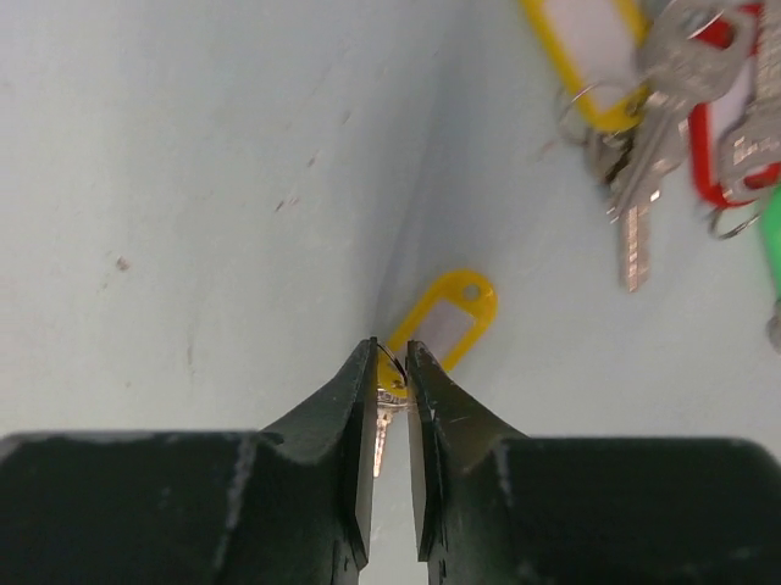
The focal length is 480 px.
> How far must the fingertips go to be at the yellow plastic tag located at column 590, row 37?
Roughly 3.9 inches
